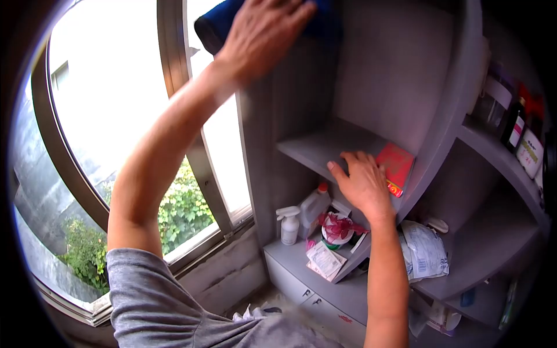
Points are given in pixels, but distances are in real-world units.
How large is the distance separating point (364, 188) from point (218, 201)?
1.159 ft

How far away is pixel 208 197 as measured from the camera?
413 millimetres

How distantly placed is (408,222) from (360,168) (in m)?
0.231

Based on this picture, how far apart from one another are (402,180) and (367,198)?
5.52 inches

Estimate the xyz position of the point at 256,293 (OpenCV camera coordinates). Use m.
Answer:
(-0.206, 0.874, 1.056)

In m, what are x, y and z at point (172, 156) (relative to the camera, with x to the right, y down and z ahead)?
(-0.127, -0.018, 0.172)

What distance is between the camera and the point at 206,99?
0.163 meters

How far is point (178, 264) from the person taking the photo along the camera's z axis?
43.6cm

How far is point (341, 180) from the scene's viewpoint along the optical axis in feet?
0.980

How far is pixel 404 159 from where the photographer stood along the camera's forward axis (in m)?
0.375

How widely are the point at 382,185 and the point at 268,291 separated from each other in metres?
1.177

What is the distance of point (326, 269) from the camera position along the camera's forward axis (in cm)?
61.8

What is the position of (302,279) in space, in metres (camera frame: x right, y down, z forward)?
(0.067, 0.418, 0.605)

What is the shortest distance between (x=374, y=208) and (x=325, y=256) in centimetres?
49.6

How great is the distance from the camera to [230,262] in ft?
2.085

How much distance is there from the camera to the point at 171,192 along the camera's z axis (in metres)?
2.078

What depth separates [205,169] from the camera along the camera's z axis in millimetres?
366

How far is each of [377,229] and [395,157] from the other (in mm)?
225
